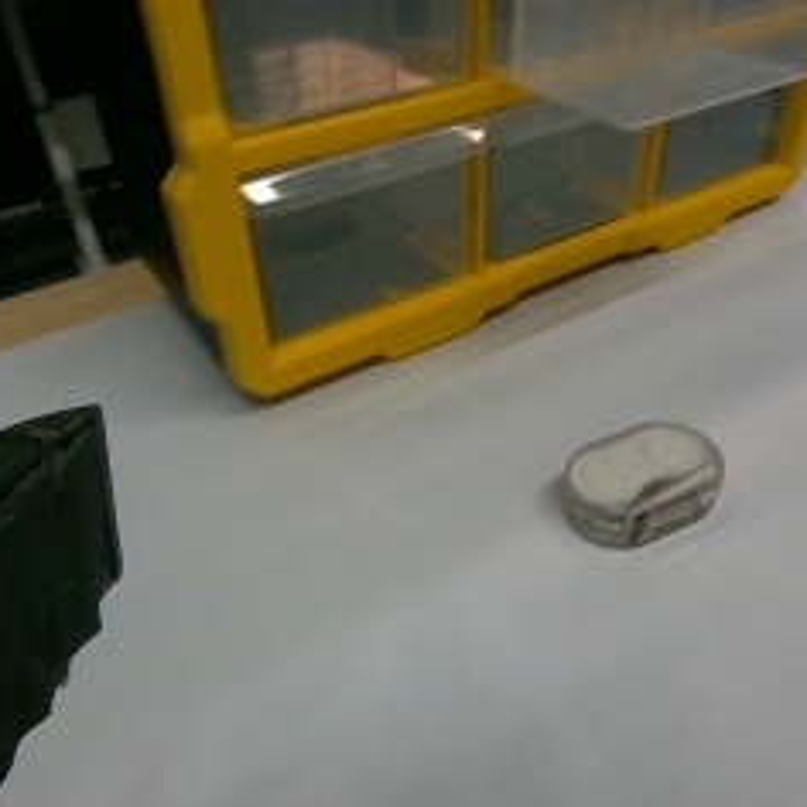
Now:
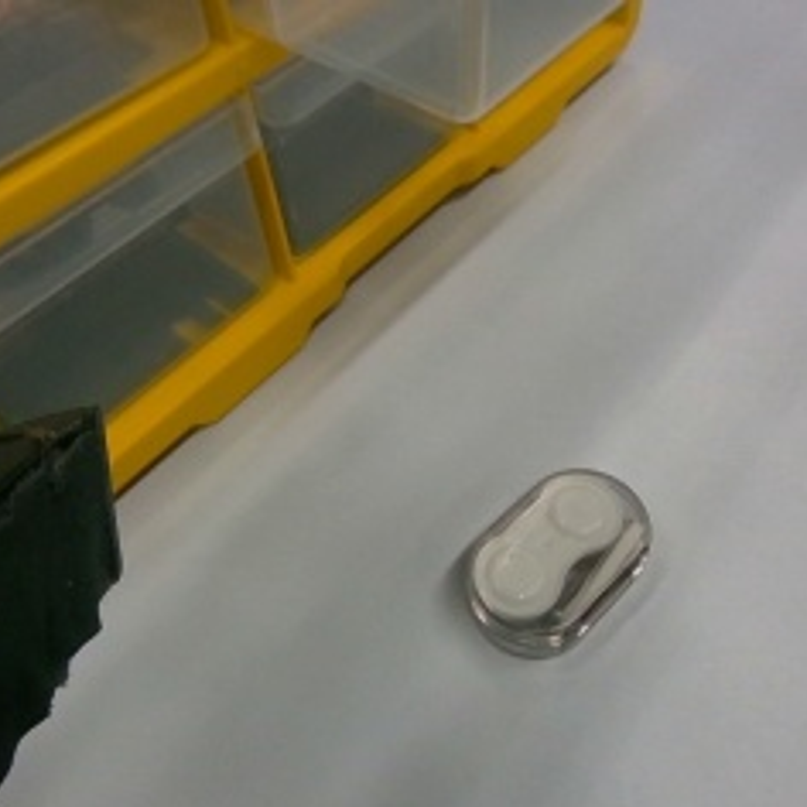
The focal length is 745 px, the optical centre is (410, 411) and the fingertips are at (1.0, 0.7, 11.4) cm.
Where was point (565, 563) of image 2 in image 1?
[647, 479]
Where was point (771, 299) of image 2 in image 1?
out of view
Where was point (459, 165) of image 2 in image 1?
[628, 233]
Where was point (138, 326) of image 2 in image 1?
[356, 284]
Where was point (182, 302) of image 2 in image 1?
[392, 275]
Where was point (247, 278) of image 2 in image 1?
[446, 268]
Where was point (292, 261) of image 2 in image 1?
[482, 263]
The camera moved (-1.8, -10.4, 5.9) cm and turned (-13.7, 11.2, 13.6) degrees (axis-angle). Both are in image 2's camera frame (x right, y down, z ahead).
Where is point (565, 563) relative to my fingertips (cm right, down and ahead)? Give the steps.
Match in image 1: (647, 479)
Lens distortion: small
Corrected for the turn = (647, 479) rotated by (13.7, -11.2, -13.6) degrees = (485, 262)
Shift in y = 262 − 563 = -301 px
Pixels from centre = 262 − 411 = -149 px
Depth = (focal length × move down − pixels from centre × move ahead) / shift = (745 × (-10.4) − (-149) × 5.9) / (-301) = (-7748 − (-879.1)) / (-301) = -6868.9 / (-301) = 22.8 cm
Right of the camera = (x − centre x) × depth / focal length = (565 − 410) × 22.8 / 745 = 4.7 cm
Down from the camera = (y − centre y) × depth / focal length = (563 − 411) × 22.8 / 745 = 4.7 cm
From the fingertips = (right, down, depth) − fingertips = (4.7, 4.7, 22.8) − (1.0, 0.7, 11.4) = (3.7, 4.0, 11.4) cm
If I closed now, would that point be between the fingertips? no
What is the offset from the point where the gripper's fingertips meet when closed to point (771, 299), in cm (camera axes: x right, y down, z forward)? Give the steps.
Match in image 1: out of view, so can't triangulate
Depth by eye ≈ 30.9 cm
Right of the camera = (x − centre x) × depth / focal length = (771 − 410) × 30.9 / 745 = 15.0 cm
Down from the camera = (y − centre y) × depth / focal length = (299 − 411) × 30.9 / 745 = -4.6 cm
From the fingertips = (right, down, depth) − fingertips = (15.0, -4.6, 30.9) − (1.0, 0.7, 11.4) = (14.0, -5.3, 19.5) cm
If I closed now, would that point be between the fingertips? no
